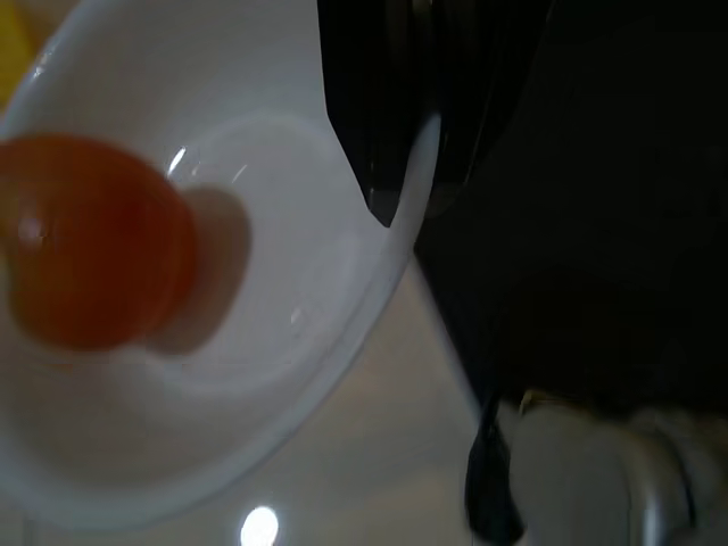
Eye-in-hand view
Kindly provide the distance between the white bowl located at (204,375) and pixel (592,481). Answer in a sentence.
The estimated distance from pixel (592,481) to the white bowl located at (204,375) is 21.3 cm.
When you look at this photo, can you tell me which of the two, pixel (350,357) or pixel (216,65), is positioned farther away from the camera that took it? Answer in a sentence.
Of the two, pixel (350,357) and pixel (216,65), the farther is pixel (216,65).
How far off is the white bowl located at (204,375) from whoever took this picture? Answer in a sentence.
The white bowl located at (204,375) is at a depth of 14.0 cm.
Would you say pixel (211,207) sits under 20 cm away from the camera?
yes
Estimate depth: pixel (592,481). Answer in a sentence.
The distance from the camera to pixel (592,481) comes out to 23.9 cm.
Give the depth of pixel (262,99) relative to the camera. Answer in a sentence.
The distance from the camera to pixel (262,99) comes out to 15.2 cm.
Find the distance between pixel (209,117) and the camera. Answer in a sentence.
Pixel (209,117) lies at roughly 16.0 cm from the camera.
